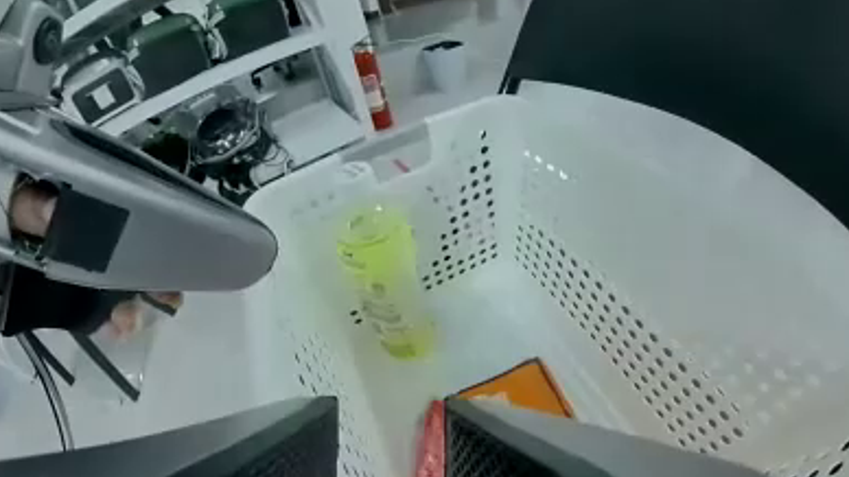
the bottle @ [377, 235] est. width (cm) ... 4.8
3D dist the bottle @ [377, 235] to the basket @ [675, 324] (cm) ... 22.2
